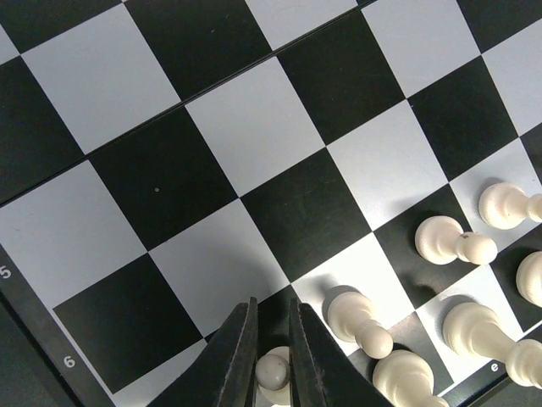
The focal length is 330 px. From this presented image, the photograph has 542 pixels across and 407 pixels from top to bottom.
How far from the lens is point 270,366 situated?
83 mm

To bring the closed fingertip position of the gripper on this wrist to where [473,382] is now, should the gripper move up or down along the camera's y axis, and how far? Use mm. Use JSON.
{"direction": "down", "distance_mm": 30}

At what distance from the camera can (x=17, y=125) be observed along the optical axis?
0.091m

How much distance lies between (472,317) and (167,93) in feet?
0.390

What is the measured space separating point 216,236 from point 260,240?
0.013 meters

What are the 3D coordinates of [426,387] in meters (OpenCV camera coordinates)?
(0.048, 0.056, 0.102)

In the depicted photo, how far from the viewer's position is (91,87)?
0.093m

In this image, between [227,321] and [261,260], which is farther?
[261,260]

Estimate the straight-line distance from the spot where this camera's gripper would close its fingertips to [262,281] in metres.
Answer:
0.013

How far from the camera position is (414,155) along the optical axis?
109 mm

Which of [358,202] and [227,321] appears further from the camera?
[358,202]

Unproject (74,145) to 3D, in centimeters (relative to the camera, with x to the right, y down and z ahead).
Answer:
(-5.6, -1.7, 9.4)

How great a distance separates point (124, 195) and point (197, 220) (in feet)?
0.073

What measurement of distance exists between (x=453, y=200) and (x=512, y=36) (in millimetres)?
60

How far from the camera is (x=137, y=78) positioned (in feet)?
0.312

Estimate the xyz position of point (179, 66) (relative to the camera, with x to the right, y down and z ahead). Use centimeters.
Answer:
(-2.7, -4.1, 9.7)

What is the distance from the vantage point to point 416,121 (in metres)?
0.108

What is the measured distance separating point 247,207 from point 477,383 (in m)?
0.104

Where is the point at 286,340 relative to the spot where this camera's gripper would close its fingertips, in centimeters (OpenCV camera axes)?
(0.4, 1.0, 1.0)

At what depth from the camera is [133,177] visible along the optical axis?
0.316 feet

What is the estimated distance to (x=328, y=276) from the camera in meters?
0.107

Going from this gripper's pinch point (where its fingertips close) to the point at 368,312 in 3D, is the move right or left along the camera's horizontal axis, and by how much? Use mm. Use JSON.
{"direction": "right", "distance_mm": 29}

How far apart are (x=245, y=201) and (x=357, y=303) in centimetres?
4.7

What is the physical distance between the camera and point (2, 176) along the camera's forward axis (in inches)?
3.60
